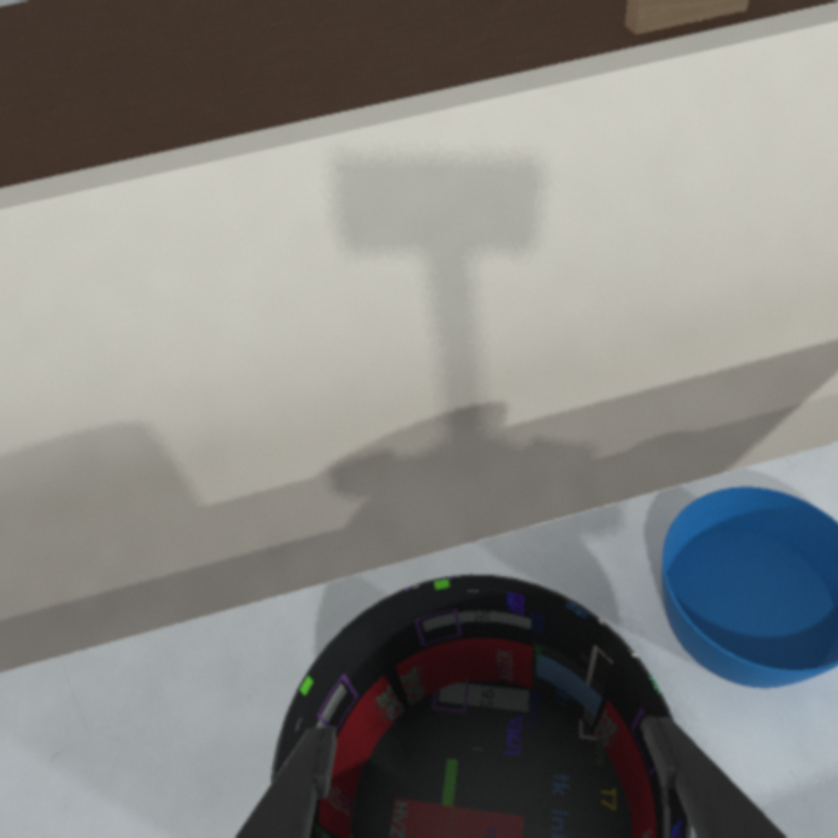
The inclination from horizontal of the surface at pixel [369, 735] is 87°.
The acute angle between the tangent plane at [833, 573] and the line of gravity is 10°.
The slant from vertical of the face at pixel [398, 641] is 1°.
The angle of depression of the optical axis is 51°.
